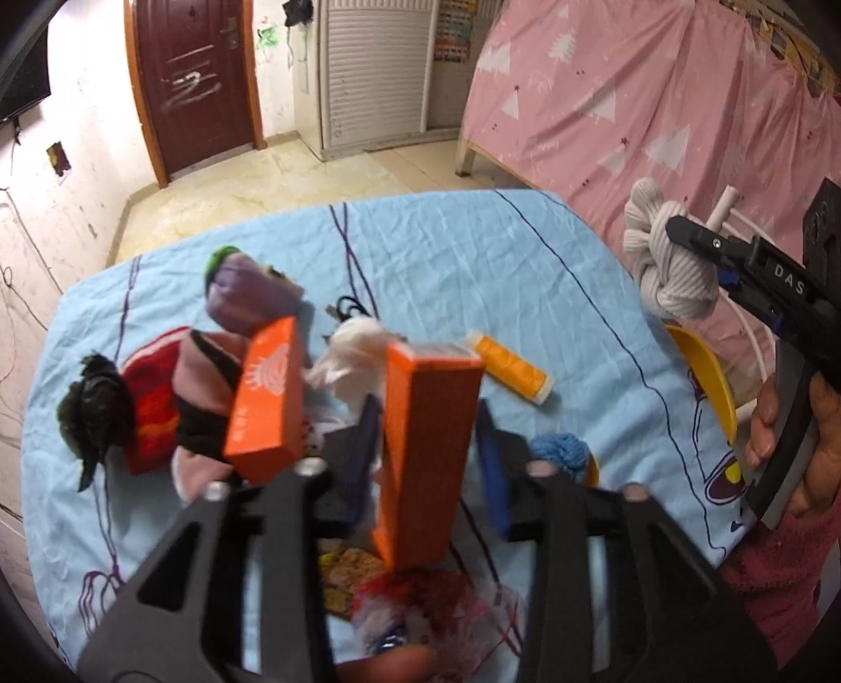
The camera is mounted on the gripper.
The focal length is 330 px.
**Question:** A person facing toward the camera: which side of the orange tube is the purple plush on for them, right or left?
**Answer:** right

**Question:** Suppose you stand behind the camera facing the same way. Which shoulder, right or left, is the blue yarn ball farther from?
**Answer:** left

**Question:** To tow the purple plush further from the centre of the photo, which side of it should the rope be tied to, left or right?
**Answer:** left

